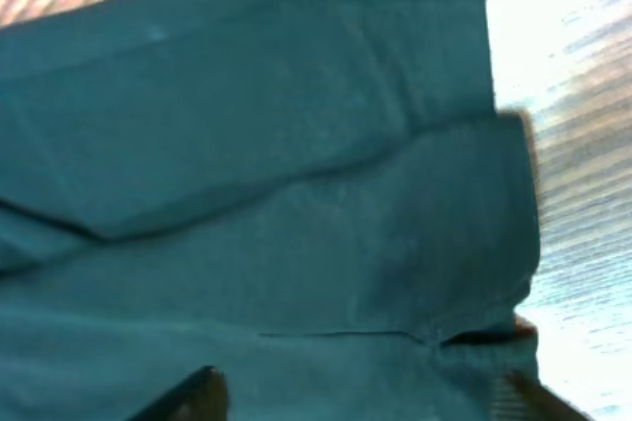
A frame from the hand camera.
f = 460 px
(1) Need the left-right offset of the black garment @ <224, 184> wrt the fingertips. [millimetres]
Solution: left: 62 mm
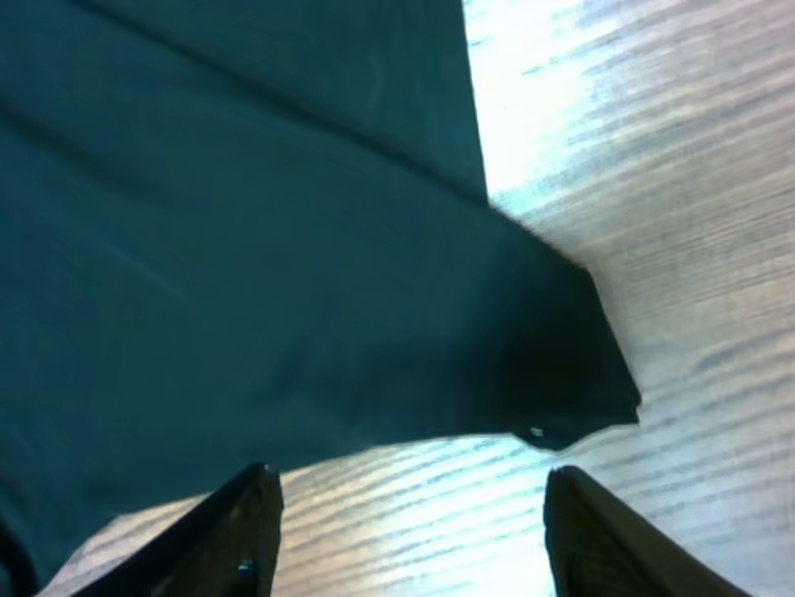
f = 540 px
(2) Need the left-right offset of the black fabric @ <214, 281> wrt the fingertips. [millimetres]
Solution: left: 97 mm
